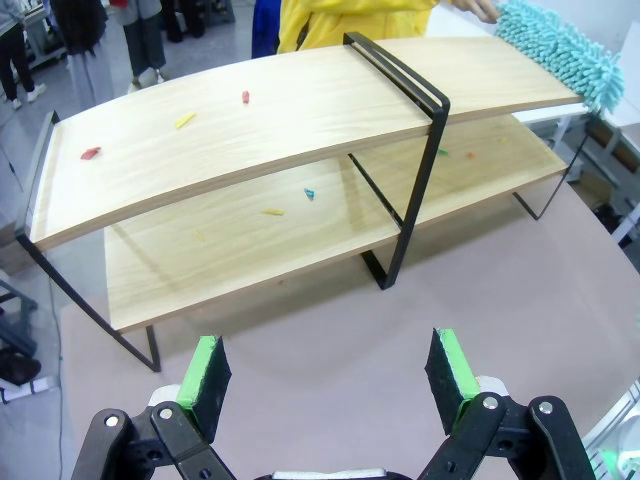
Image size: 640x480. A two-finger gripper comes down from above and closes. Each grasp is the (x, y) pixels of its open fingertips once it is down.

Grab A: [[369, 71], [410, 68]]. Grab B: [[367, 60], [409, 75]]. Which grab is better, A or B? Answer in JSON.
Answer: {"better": "A", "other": "finger_hits_object"}

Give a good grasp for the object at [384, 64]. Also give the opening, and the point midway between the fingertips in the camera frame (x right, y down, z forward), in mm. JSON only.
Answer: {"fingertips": [[373, 81], [429, 78]], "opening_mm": 72, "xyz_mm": [94, -189, 378]}

